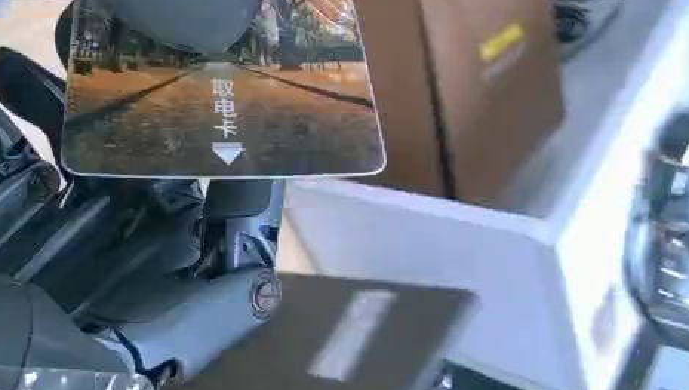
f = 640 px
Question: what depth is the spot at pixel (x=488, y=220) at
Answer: Maybe 44.4 cm.

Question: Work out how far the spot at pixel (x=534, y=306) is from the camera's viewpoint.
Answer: The depth is 46.5 cm.

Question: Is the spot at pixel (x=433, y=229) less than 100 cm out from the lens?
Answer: Yep.

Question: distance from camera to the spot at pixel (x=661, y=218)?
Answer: Depth: 53.6 cm.

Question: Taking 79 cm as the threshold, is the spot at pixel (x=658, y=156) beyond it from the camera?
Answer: Nope.

